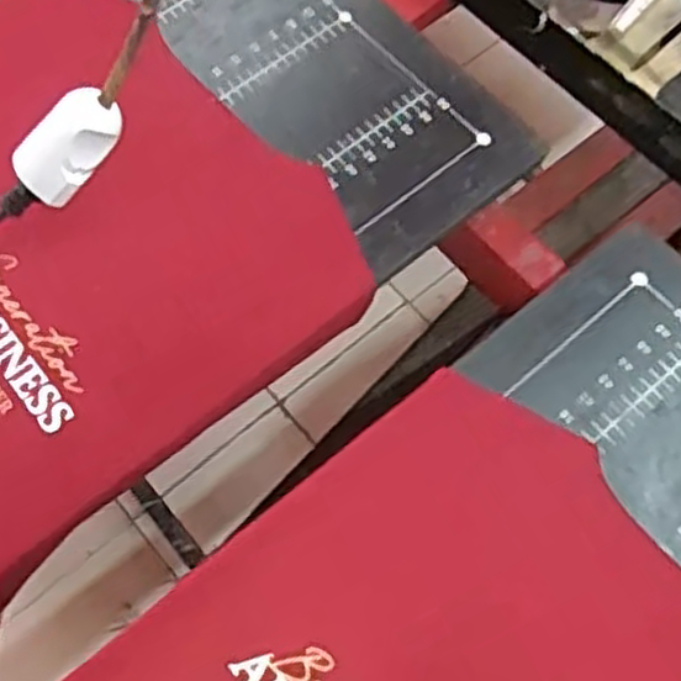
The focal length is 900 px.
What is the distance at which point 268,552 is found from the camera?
0.58 meters

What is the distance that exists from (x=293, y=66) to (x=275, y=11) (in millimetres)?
57

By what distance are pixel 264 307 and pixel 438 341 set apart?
0.21 m

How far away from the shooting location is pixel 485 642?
59.4 cm

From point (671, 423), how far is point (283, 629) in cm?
30.2

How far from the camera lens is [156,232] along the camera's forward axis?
668 mm

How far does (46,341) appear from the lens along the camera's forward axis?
2.019ft

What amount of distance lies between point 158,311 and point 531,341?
0.872 ft

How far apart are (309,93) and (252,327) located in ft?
0.71

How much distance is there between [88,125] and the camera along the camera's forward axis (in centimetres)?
46.7

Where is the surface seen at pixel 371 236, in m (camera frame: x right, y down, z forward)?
(0.021, -0.079, 0.694)

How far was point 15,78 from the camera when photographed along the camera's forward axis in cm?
75.1

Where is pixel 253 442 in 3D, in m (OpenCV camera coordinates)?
(-0.149, 0.168, 1.501)

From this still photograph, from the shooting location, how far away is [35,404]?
23.56 inches

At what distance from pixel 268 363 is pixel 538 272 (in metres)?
0.25

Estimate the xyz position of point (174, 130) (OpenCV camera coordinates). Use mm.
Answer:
(-132, -166, 697)

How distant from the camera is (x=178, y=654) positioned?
21.78 inches

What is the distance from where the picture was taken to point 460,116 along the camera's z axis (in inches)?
29.36
